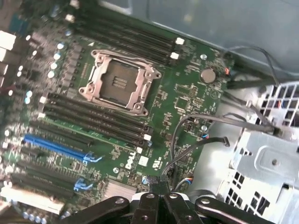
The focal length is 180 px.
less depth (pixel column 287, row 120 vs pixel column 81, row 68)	Pixel column 287, row 120
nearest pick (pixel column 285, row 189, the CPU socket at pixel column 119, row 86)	Pixel column 285, row 189
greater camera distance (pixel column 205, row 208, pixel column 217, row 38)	Pixel column 217, row 38
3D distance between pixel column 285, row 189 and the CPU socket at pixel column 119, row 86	22.9 cm
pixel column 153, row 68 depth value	25.6 cm
